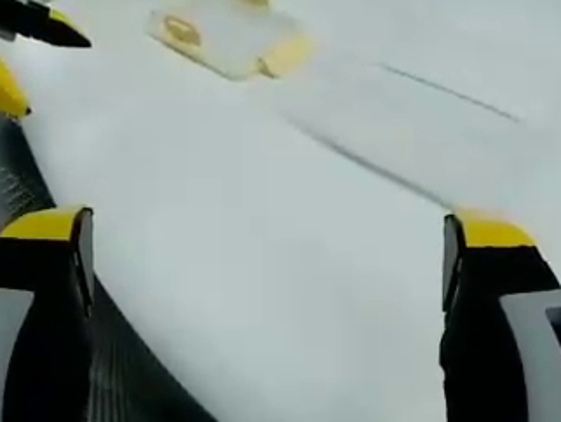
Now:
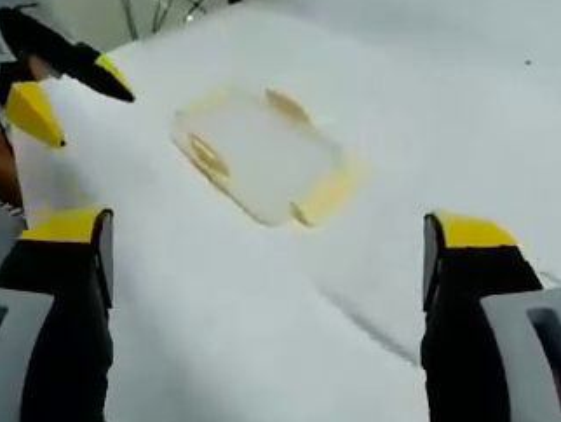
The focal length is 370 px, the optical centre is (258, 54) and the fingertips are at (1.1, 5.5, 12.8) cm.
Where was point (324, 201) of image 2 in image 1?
[287, 60]
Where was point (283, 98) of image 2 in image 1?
out of view
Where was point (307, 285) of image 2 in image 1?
[274, 117]
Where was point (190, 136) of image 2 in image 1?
[165, 20]
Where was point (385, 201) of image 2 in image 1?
[342, 60]
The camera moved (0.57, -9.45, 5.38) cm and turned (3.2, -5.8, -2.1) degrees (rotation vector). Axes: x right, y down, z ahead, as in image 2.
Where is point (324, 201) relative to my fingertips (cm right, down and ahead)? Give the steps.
Match in image 1: (287, 60)
Lens distortion: too large to triangulate
Depth by eye ≈ 28.3 cm
Right of the camera ≈ 5.4 cm
Down from the camera ≈ 12.0 cm
Offset = (right, down, depth) − fingertips = (5.4, 12.0, 28.3) − (1.1, 5.5, 12.8) = (4.3, 6.5, 15.5) cm
Between the fingers? no
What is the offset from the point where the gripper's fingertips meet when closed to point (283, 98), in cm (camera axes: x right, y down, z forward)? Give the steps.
Match in image 1: out of view, so can't triangulate
Depth by eye ≈ 36.4 cm
Right of the camera = (x − centre x) × depth / focal length = (283 − 258) × 36.4 / 370 = 2.5 cm
Down from the camera = (y − centre y) × depth / focal length = (98 − 54) × 36.4 / 370 = 4.3 cm
Offset = (right, down, depth) − fingertips = (2.5, 4.3, 36.4) − (1.1, 5.5, 12.8) = (1.4, -1.2, 23.6) cm
Between the fingers? no
